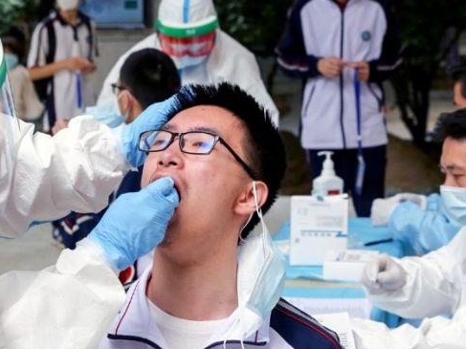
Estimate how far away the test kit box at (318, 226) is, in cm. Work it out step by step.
Endpoints: (314, 196), (314, 266)
Actual size ≈ 20.9 cm
Apparent size = 266 - 196 = 70 px
Focal length ≈ 1050 px
Distance from the camera = focal length * actual size / apparent size = 1050 * 20.9 / 70 = 313.5 cm
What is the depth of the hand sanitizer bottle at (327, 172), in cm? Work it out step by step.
Endpoints: (323, 151), (323, 198)
Actual size ≈ 15.5 cm
Apparent size = 198 - 151 = 47 px
Distance from the camera = focal length * actual size / apparent size = 1050 * 15.5 / 47 = 346.3 cm
